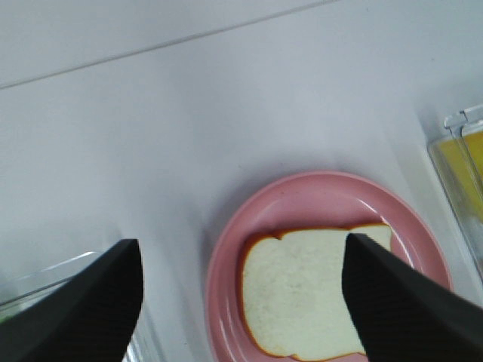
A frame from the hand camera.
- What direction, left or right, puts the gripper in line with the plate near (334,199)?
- Going by the photo, right.
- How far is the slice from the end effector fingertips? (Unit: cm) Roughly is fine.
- Estimated at 20cm.
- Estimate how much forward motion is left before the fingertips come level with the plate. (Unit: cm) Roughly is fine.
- 20cm.
